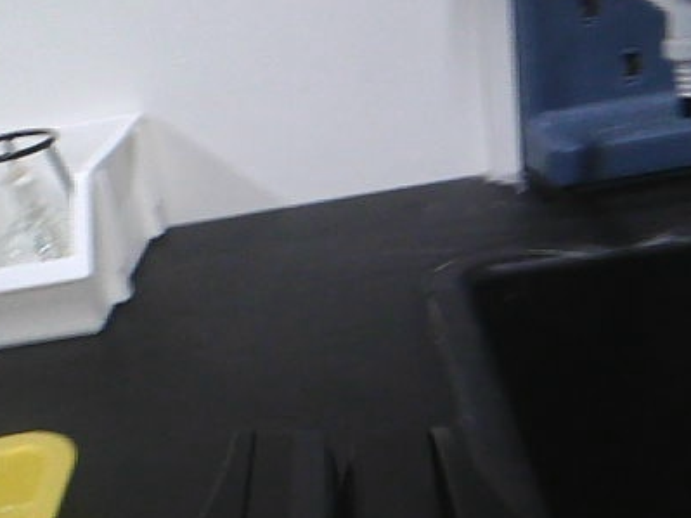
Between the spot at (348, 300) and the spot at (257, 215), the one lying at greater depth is the spot at (257, 215).
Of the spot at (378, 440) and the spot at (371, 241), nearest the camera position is the spot at (378, 440).
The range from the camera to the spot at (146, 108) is 78.2 cm.
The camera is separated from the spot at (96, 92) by 77.6 cm.
